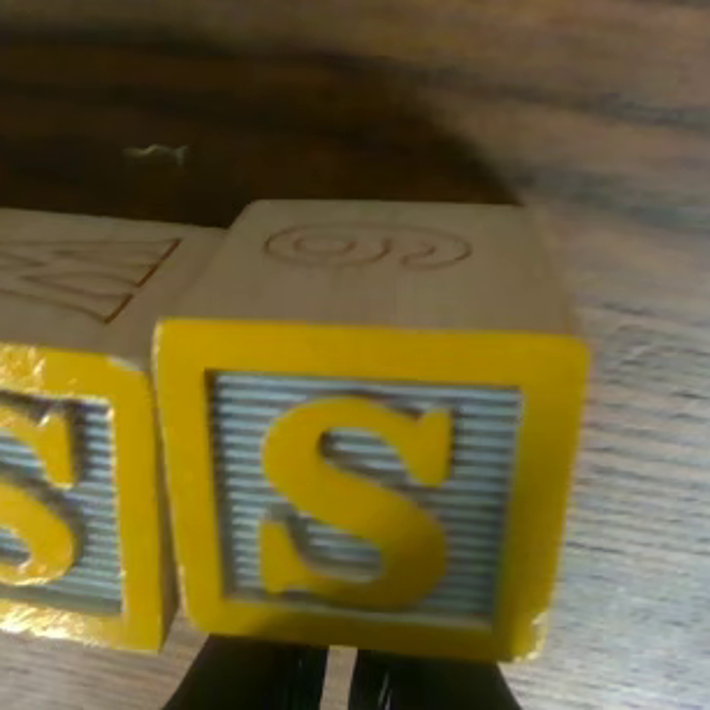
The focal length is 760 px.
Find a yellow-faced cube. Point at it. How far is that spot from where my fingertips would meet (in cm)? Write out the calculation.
Where the fingertips would meet: pixel (297, 599), depth: about 9.5 cm
Yellow-faced cube: pixel (377, 358), depth: about 5.2 cm
Forward = object depth - fingertip depth = 5.2 - 9.5 = -4.3 cm
Right of the fingertips: about 0.6 cm
Down from the fingertips: about -3.2 cm
Total distance = sqrt(forward^2 + right^2 + down^2) = sqrt((-4.3)^2 + 0.6^2 + (-3.2)^2) = 5.4 cm
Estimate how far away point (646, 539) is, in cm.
9.1
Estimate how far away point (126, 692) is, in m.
0.118
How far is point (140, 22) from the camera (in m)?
0.074
